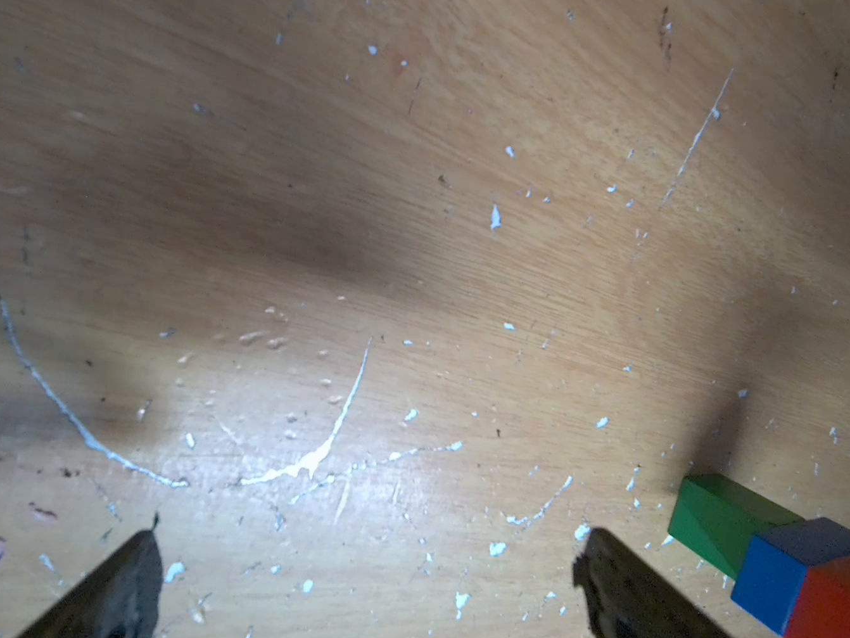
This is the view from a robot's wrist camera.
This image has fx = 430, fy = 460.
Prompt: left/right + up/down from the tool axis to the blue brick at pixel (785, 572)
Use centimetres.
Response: right: 17.5 centimetres, down: 8.2 centimetres

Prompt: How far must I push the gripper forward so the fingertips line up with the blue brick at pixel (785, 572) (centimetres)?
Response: 4.8 centimetres

